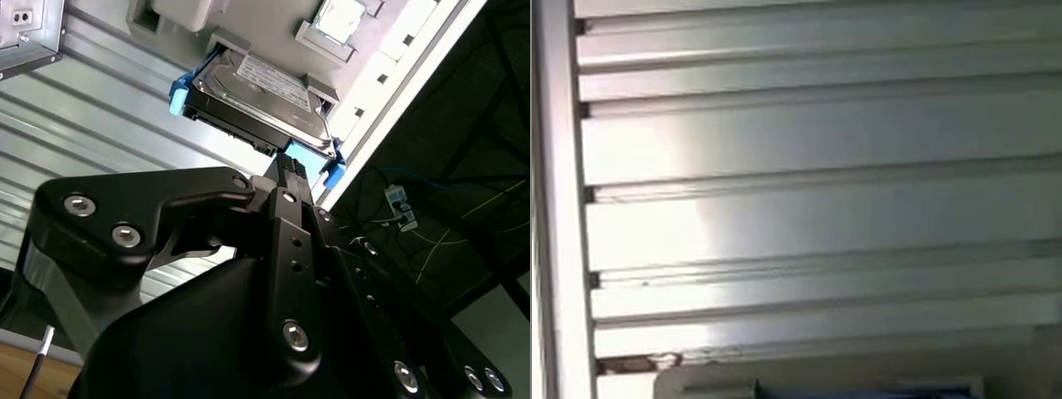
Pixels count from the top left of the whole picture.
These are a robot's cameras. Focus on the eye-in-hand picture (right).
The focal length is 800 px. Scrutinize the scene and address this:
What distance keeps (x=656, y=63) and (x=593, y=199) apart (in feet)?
0.230

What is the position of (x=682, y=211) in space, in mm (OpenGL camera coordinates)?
(-53, -6, -373)

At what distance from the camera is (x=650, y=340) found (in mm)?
364

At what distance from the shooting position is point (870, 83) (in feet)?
1.257

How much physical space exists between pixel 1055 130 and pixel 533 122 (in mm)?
245

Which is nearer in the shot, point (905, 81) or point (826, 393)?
point (826, 393)

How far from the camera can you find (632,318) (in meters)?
0.367

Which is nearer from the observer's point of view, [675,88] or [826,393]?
[826,393]

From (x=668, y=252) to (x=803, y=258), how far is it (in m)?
0.063

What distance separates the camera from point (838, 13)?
0.388 metres

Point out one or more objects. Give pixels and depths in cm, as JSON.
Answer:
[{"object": "ribbed metal table", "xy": [915, 45], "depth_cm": 38.6}]

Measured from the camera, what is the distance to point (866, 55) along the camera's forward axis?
38.5 centimetres

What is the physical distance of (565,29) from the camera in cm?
38.2

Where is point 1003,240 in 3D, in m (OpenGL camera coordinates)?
(0.097, -0.019, -0.374)

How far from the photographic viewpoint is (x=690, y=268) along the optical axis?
0.370 metres

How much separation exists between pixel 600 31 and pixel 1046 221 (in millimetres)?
229

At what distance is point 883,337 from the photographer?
366mm
